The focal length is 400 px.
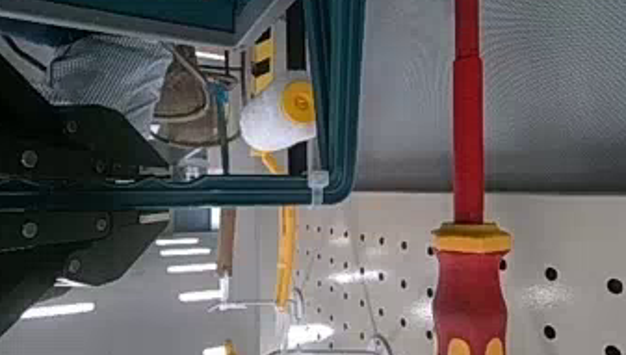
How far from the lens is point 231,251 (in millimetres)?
450

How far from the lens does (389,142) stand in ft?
1.220

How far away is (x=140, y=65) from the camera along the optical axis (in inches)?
45.06

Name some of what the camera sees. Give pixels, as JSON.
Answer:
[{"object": "crate", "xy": [329, 84]}]

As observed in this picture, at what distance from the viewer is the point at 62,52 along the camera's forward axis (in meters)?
1.067

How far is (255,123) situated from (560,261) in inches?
7.75

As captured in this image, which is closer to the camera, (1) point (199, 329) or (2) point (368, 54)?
(2) point (368, 54)

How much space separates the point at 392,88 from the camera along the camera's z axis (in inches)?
14.50

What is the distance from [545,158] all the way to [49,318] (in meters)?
3.719

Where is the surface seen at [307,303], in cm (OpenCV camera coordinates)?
(-0.6, 14.4, 45.2)

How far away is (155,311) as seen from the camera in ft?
10.893

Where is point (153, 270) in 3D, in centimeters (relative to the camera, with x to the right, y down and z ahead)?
(-136.8, 80.2, 347.9)

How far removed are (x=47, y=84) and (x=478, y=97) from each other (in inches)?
47.00

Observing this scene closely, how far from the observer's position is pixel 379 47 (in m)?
0.389

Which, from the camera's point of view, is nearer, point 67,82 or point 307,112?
point 307,112

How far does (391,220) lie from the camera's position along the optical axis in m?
0.313

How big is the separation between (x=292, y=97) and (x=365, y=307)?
197 millimetres

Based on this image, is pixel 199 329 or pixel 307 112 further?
pixel 199 329
